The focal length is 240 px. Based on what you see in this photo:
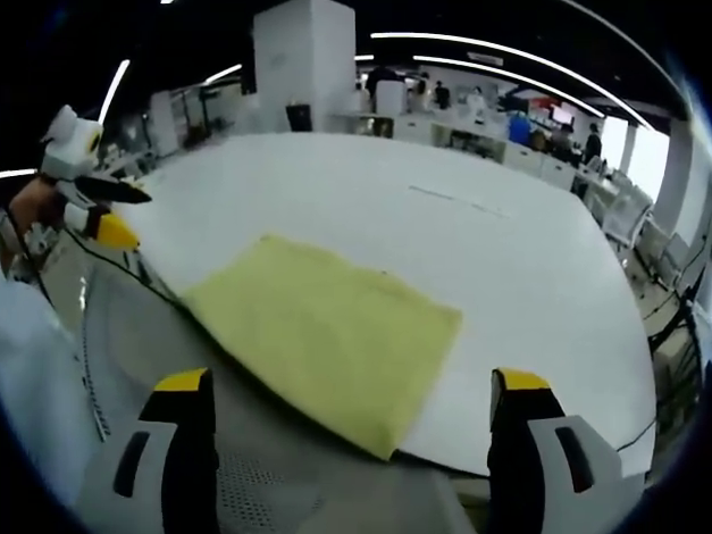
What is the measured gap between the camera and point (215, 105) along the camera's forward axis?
396.9cm

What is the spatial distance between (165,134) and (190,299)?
232.81 inches

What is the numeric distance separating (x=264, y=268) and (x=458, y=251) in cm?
33.7

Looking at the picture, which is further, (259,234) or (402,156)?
(402,156)

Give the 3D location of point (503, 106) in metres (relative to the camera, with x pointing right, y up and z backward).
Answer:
(3.287, 3.551, -3.691)

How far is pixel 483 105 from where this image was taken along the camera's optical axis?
3.871 metres

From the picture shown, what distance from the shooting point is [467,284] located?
34.7 cm

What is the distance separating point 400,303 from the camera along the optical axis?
313 millimetres

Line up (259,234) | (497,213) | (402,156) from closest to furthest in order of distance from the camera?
1. (259,234)
2. (497,213)
3. (402,156)

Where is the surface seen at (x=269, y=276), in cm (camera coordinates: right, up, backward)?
(-13.2, -1.5, -35.3)

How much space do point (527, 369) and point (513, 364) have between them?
0.076 feet

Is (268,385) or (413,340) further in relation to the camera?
(413,340)

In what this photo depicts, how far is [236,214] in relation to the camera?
0.524m

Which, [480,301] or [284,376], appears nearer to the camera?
[284,376]

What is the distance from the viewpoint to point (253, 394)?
0.220m

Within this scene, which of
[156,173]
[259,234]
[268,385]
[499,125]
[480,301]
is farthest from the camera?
[499,125]

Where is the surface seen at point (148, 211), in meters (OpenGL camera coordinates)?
(-0.734, 0.196, -0.600)

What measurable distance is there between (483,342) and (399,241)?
23.3cm

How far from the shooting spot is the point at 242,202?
570 millimetres

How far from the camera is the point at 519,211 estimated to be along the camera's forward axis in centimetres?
55.7

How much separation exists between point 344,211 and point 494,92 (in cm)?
597.6

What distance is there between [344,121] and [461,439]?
3437 millimetres

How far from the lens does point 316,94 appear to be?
7.528ft
